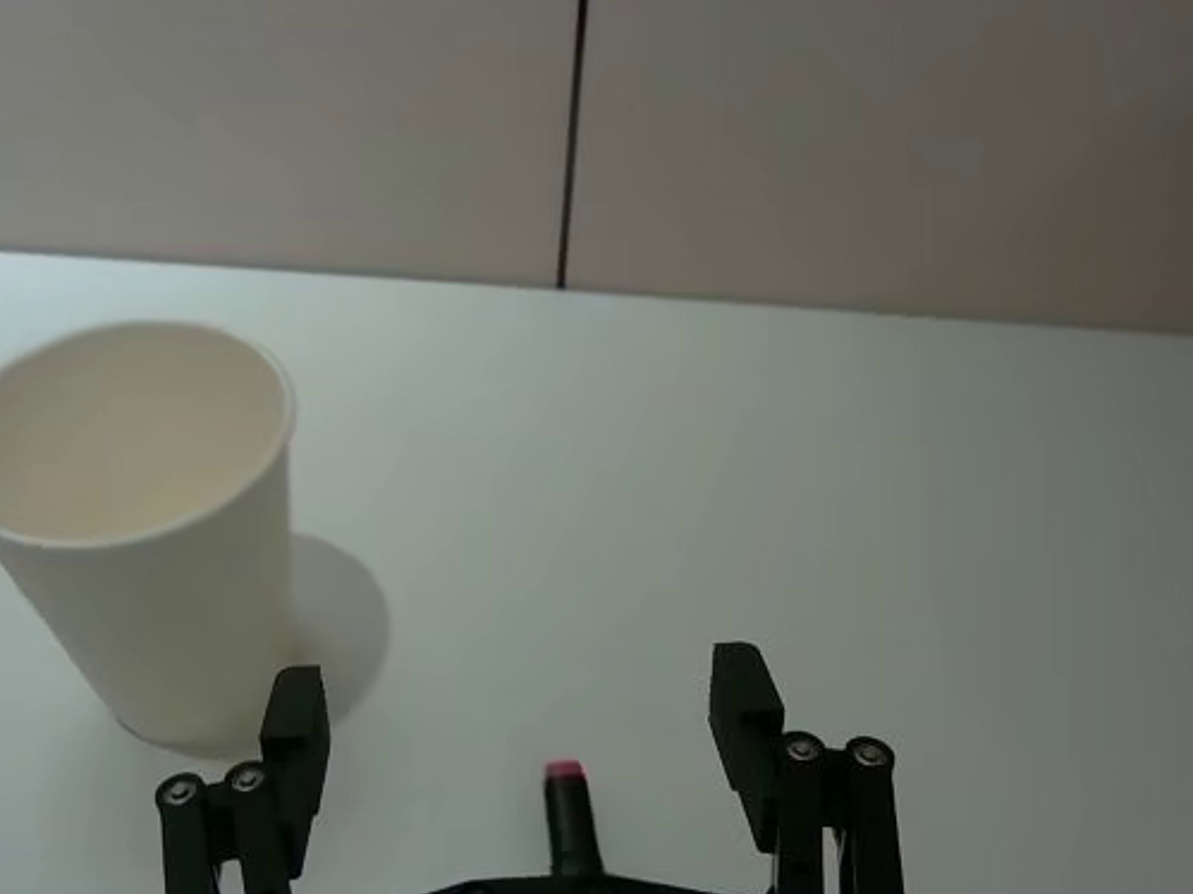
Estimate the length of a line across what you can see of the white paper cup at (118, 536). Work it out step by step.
Real size: about 12.1 cm
Endpoints: (118, 326), (118, 718)
Size in the image = 718 - 326 = 392 px
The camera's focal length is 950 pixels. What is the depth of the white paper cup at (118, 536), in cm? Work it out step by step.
Depth = focal length * real size / size in the image = 950 * 12.1 / 392 = 29.3 cm
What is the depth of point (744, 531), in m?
0.373
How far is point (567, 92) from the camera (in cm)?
41.7
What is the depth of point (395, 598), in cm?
34.6
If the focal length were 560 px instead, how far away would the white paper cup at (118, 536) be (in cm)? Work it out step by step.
Depth = focal length * real size / size in the image = 560 * 12.1 / 392 = 17.3 cm
